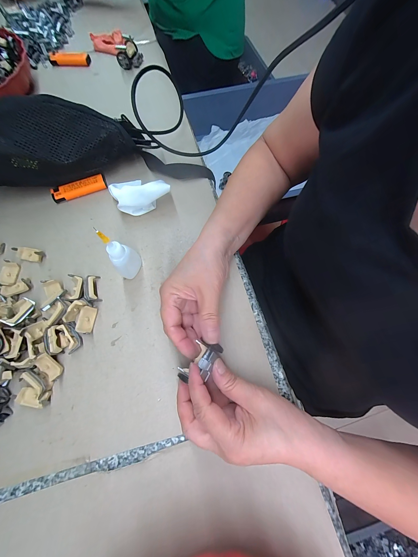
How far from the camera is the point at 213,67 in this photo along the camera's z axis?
638mm

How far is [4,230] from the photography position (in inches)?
12.77

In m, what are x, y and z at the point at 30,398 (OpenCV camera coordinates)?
(-0.199, 0.134, 0.241)

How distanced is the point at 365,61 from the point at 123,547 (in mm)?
441

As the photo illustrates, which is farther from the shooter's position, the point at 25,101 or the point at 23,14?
the point at 23,14

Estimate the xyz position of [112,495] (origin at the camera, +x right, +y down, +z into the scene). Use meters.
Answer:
(-0.096, 0.218, 0.216)

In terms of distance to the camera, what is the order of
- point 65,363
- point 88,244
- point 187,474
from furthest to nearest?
point 88,244
point 65,363
point 187,474

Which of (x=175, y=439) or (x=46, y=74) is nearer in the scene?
(x=175, y=439)

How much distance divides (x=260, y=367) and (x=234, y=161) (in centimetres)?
70.6

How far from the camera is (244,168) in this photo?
0.294 meters

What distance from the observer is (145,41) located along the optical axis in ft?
1.579

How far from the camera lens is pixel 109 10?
21.92 inches

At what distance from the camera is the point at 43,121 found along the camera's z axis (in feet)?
0.935

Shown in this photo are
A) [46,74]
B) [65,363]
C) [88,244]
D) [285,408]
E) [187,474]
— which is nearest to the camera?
[285,408]

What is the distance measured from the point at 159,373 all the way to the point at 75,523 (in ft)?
0.501

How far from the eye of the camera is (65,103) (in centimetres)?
29.3

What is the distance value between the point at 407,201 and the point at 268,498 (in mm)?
285

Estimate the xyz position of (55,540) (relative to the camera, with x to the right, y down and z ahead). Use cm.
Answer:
(-14.7, 25.3, 20.8)

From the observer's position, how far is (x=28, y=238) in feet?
1.052

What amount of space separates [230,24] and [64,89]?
51.8 centimetres

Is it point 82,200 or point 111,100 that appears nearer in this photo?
point 82,200

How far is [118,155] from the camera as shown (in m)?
0.327

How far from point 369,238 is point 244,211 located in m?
0.149
